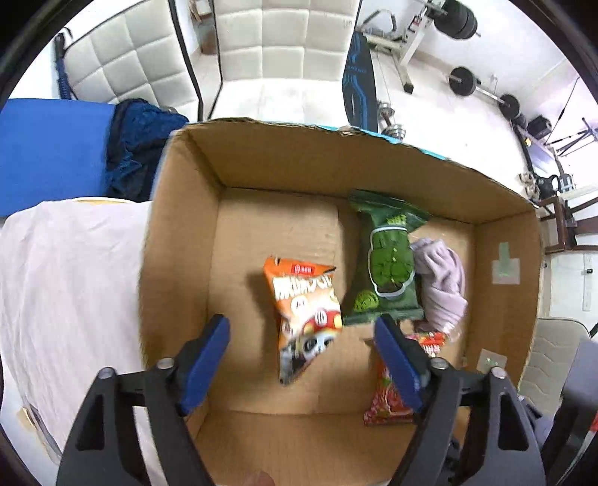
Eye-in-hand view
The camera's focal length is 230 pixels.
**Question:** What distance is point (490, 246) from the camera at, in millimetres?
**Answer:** Around 206 millimetres.

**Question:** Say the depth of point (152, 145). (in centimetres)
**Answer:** Around 47.8 centimetres.

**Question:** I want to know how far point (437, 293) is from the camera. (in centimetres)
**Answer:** Around 18.8 centimetres.

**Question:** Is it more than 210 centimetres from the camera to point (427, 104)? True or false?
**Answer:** False.

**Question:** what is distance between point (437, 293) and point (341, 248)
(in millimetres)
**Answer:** Around 105 millimetres.

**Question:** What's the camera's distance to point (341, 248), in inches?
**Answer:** Around 8.8 inches.

